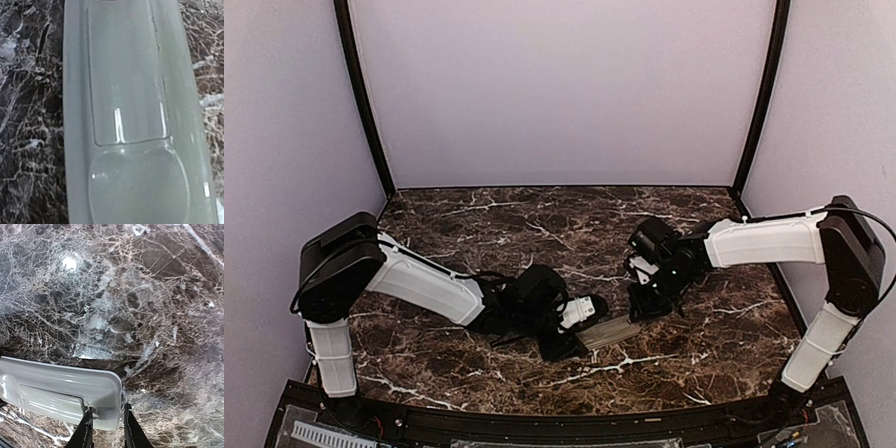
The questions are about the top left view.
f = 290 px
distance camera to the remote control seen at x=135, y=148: 8.7 centimeters
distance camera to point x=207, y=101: 11.3 centimeters
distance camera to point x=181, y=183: 8.3 centimeters
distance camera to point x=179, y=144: 8.7 centimeters
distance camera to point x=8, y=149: 11.7 centimeters
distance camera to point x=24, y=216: 10.6 centimeters
